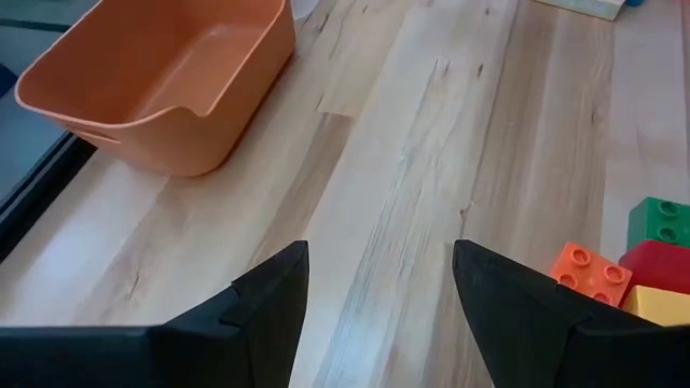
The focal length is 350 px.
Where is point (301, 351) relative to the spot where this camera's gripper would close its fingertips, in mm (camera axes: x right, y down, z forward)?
(-37, 70, 91)

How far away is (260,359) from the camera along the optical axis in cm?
6.5

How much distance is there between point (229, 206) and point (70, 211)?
14.2 cm

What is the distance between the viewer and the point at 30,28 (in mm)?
2187

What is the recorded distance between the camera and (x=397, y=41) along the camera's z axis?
319 millimetres

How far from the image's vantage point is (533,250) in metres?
0.207

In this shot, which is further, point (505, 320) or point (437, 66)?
point (437, 66)

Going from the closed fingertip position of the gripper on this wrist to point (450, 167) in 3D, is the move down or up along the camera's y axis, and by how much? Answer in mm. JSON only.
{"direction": "up", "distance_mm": 40}

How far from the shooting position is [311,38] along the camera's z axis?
344 mm

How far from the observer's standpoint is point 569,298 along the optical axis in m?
0.067

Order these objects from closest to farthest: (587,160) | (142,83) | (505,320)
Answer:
(505,320), (587,160), (142,83)

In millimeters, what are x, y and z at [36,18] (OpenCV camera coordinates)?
(-2022, -1154, 2243)

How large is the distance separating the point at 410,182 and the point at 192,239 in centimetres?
16.1

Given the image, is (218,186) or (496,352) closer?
(496,352)

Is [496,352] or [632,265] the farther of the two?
[632,265]

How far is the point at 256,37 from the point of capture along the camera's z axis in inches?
13.70

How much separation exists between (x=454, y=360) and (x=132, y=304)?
209 mm

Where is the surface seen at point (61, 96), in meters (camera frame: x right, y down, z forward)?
(-0.222, -0.078, 0.268)

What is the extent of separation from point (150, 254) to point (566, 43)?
0.364m

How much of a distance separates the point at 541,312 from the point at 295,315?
56mm

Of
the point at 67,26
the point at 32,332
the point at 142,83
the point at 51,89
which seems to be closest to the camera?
the point at 32,332

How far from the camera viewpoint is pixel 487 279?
0.277 feet

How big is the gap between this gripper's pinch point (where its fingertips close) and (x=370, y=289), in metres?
0.109

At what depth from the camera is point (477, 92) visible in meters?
0.274

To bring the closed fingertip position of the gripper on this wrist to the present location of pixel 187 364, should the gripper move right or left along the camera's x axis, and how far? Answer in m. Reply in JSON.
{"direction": "left", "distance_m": 0.029}

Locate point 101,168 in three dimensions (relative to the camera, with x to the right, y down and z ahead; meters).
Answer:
(-0.216, -0.025, 0.303)

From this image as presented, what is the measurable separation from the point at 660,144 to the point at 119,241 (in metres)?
0.385
